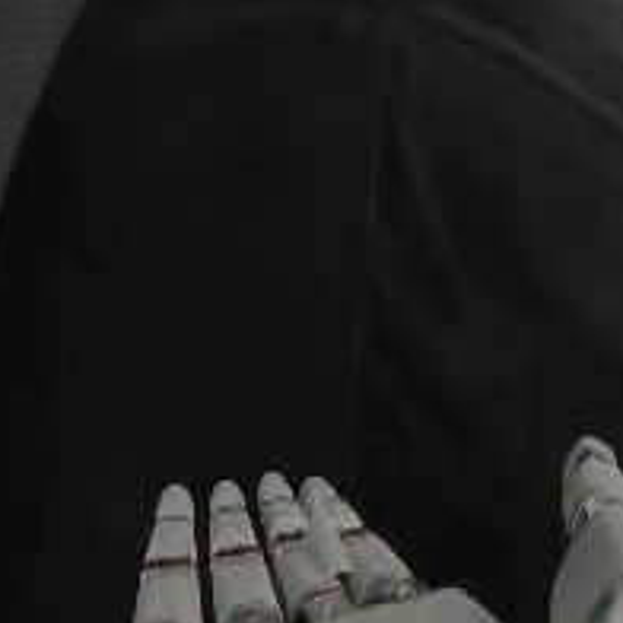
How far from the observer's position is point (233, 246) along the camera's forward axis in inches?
26.98

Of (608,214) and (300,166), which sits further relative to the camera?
(608,214)

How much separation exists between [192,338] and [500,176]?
0.653 meters

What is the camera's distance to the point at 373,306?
71.9 centimetres

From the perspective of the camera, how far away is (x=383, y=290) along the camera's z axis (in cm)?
72.8

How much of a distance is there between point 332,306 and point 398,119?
0.341m

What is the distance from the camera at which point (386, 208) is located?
759 mm

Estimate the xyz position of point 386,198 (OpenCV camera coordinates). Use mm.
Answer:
(132, -165, 763)

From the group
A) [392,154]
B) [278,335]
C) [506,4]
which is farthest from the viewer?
[506,4]

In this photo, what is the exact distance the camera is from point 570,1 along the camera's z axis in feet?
3.346

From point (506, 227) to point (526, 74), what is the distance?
14.64 inches

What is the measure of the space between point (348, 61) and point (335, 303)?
15.67 inches

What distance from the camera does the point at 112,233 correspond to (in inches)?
22.84

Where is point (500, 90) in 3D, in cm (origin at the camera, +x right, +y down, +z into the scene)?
(41.5, -42.1, 87.6)

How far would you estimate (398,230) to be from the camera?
75.6cm

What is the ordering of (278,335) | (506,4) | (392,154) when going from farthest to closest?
1. (506,4)
2. (392,154)
3. (278,335)

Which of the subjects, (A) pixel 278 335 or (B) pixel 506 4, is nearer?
(A) pixel 278 335

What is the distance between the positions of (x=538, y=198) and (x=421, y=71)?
34.1cm

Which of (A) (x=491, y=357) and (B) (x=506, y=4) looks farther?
(B) (x=506, y=4)

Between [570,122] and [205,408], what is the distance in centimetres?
97.9

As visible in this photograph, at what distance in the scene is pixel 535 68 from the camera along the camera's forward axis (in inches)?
36.10

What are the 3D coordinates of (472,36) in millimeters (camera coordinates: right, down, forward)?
(352, -535, 895)

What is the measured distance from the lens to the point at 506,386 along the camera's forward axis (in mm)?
731
